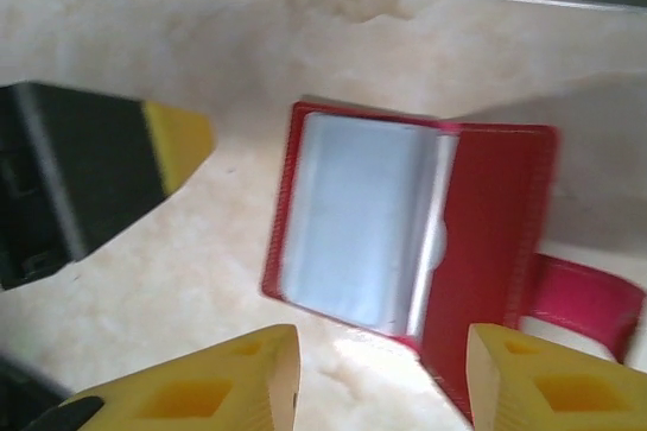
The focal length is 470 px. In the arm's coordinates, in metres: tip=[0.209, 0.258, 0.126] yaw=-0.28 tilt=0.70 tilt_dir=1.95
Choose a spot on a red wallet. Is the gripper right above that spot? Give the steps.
Red wallet: at (410, 217)
Where the gripper would land: (481, 290)
Error right in the picture ~ -0.044 m
Error up in the picture ~ 0.024 m
Picture right, in the arm's axes = (cos(yaw), sin(yaw)) = (cos(-0.28), sin(-0.28)) = (0.961, -0.276)
Picture up, in the arm's axes = (-sin(yaw), cos(yaw)) = (0.276, 0.961)
Move = error right * picture right + error up * picture up = -0.044 * (0.961, -0.276) + 0.024 * (0.276, 0.961) = (-0.036, 0.035) m
New position = tip + move = (0.209, 0.258) + (-0.036, 0.035) = (0.173, 0.293) m
Length of the move = sqrt((-0.036)**2 + 0.035**2) = 0.050 m
Lined up (within 0.02 m)? 0.050 >= 0.02, so no
